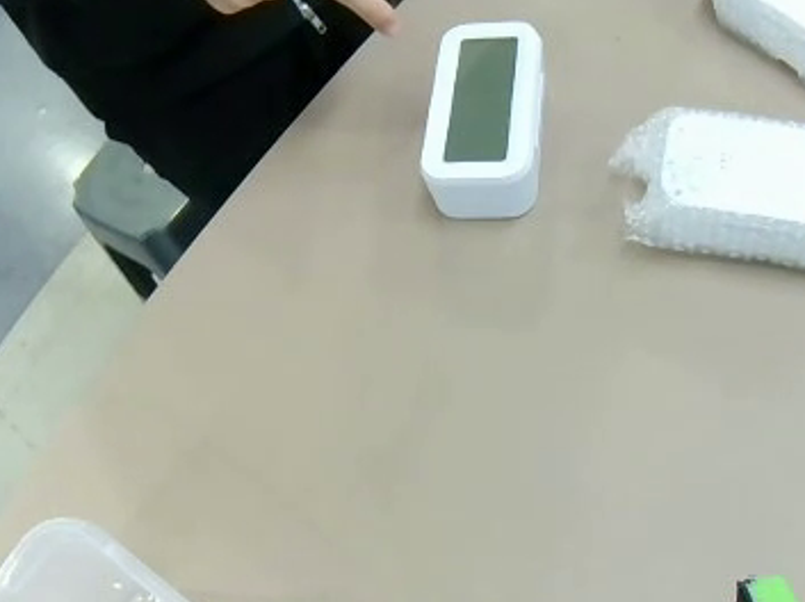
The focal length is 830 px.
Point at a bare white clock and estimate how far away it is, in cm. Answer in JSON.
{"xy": [486, 115], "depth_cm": 51.0}
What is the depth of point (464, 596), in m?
0.449
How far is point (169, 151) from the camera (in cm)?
69.8
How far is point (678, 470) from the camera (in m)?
0.454
